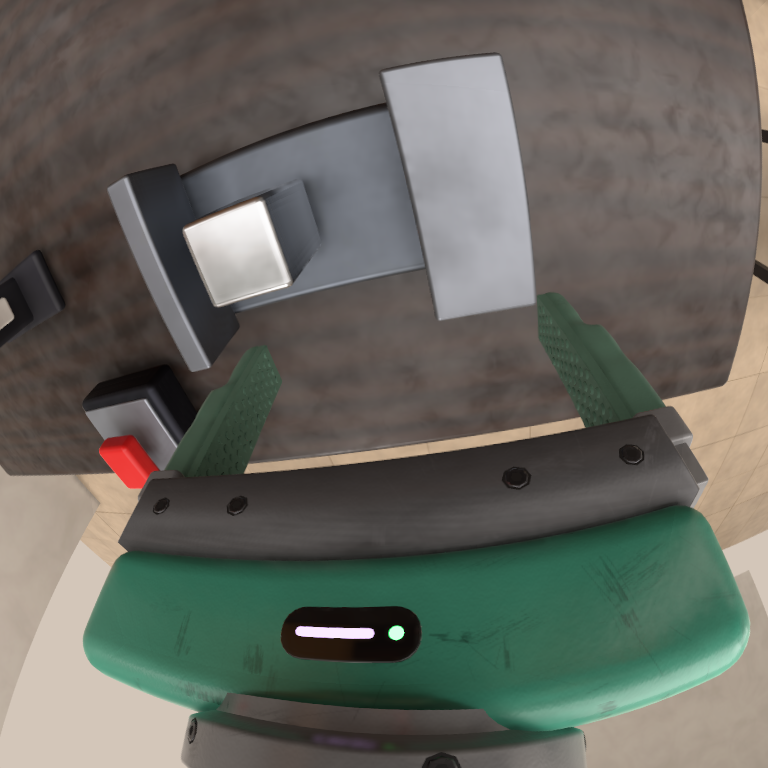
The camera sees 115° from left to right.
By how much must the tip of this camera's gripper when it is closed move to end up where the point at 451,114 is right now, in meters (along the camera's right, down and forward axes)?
(0.025, -0.108, -0.005)

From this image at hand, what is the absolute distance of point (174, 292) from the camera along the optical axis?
0.685 feet

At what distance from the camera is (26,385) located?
38.6 cm

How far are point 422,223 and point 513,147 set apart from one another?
0.06 metres

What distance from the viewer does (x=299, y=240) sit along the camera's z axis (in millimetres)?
201

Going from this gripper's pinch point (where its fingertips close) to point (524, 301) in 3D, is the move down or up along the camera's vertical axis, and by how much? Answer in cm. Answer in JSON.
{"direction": "up", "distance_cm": 2.8}

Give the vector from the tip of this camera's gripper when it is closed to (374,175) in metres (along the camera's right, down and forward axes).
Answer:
(-0.013, -0.115, 0.067)

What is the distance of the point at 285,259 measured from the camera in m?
0.18

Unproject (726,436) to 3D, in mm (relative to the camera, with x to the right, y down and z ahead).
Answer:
(1731, 265, 1377)

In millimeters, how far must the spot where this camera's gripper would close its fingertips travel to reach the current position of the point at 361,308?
165

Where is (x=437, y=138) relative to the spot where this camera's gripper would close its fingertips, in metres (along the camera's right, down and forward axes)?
(0.019, -0.098, 0.003)

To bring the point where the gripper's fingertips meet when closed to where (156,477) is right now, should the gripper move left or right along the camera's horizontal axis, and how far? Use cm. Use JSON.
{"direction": "left", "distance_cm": 7.1}

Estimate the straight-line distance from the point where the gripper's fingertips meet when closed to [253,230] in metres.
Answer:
0.09

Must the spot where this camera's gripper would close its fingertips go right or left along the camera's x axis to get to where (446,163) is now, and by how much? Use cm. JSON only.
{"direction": "right", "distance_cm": 2.3}

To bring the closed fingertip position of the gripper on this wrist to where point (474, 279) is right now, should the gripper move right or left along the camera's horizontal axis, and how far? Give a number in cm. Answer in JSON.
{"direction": "right", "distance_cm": 4.2}

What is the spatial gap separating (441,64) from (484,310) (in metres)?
0.13

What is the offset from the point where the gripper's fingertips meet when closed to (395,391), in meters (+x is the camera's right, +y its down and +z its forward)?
(0.004, 0.025, 0.205)

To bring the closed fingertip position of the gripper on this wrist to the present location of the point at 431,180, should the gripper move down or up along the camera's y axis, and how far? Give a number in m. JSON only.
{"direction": "up", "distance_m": 0.081}

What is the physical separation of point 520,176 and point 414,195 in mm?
54

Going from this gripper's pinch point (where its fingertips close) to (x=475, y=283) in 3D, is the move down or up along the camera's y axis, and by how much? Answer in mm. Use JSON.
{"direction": "up", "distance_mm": 36}
